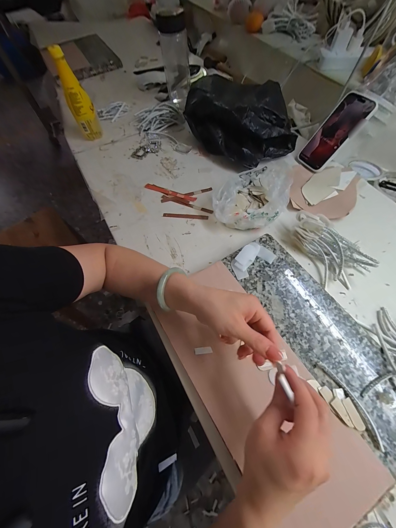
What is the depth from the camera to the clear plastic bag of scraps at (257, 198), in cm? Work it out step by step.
Opposite edges: (213, 212), (292, 179)
Real size across the line of sight: about 19.6 cm
Size in the image = sqrt((292 - 213)^2 + (212 - 179)^2) = 86 px
Focal length: about 210 px
Depth = focal length * real size / size in the image = 210 * 19.6 / 86 = 47.9 cm
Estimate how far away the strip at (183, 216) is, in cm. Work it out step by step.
Opposite edges: (162, 214), (208, 218)
Real size across the line of sight: about 10.9 cm
Size in the image = sqrt((208 - 162)^2 + (218 - 214)^2) = 46 px
Depth = focal length * real size / size in the image = 210 * 10.9 / 46 = 49.8 cm
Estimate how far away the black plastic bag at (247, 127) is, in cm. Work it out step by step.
Opposite edges: (185, 119), (290, 120)
Real size across the line of sight: about 29.2 cm
Size in the image = sqrt((290 - 185)^2 + (120 - 119)^2) = 105 px
Depth = focal length * real size / size in the image = 210 * 29.2 / 105 = 58.4 cm
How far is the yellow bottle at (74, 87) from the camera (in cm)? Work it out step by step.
Opposite edges: (50, 45), (98, 139)
Real size across the line of sight: about 28.4 cm
Size in the image = sqrt((98 - 50)^2 + (139 - 45)^2) = 106 px
Depth = focal length * real size / size in the image = 210 * 28.4 / 106 = 56.3 cm
